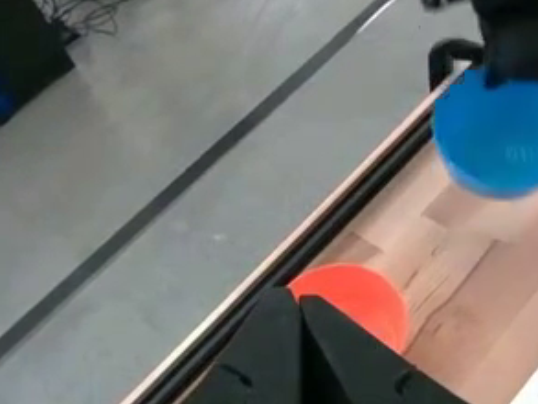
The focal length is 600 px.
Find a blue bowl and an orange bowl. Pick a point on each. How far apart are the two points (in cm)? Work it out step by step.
Blue bowl: pixel (511, 127), depth ≈ 42.7 cm
Orange bowl: pixel (360, 292), depth ≈ 51.4 cm
Gap across the image ≈ 16.0 cm
Depth gap = 51.4 - 42.7 = 8.7 cm
Distance = √(gap across the image² + depth gap²) = √(16.0² + 8.7²) = 18.2 cm
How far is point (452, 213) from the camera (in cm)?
57.4
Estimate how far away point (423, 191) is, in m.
0.60
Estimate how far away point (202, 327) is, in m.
0.57
